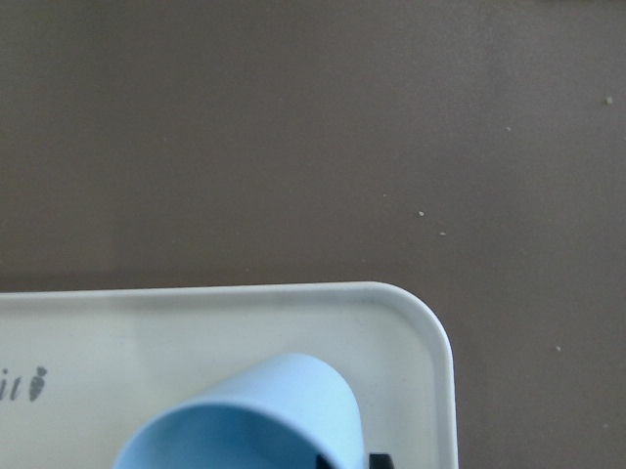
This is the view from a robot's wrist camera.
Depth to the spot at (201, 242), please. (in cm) The depth is 21.7 cm.
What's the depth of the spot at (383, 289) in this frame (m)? It's roughly 0.198 m from the lens.
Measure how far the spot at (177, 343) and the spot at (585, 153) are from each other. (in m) roughly 0.205 m
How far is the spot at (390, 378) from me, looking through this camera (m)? Approximately 0.203 m.
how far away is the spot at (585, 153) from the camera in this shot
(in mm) 201 mm, roughly.
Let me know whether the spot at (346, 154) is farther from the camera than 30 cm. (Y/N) N
